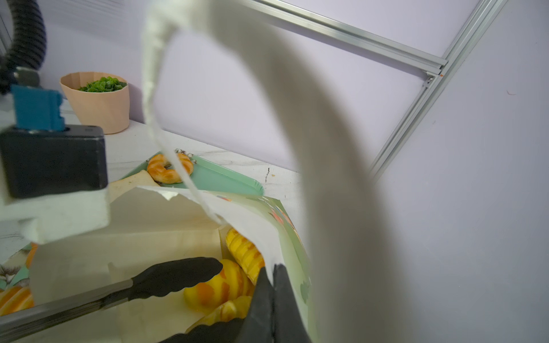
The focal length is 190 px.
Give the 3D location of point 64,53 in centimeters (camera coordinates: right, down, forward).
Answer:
(-62.1, -31.8, 57.6)

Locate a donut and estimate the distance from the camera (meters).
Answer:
(169, 173), 0.461 meters

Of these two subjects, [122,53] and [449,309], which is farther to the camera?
[122,53]

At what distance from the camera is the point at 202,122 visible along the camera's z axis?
2.073 ft

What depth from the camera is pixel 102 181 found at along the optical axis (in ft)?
0.304

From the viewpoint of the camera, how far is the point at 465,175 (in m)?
0.362

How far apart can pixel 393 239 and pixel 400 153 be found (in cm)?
22.4

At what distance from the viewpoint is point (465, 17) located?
1.338 ft

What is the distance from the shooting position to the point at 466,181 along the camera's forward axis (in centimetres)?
35.6

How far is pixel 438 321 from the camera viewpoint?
344 millimetres

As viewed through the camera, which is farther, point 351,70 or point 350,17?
point 351,70

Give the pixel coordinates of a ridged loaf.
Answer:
[245, 252]

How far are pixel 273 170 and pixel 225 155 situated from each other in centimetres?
16.2

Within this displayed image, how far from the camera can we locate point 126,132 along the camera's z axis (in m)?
0.574

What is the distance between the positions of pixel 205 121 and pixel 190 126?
59 millimetres

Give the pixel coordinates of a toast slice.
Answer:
(131, 182)

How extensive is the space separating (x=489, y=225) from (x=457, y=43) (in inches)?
14.39

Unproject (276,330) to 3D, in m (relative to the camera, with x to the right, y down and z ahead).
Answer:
(0.002, 0.050, 0.062)

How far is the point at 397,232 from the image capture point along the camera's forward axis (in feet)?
1.595

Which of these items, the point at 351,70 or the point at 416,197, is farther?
the point at 351,70
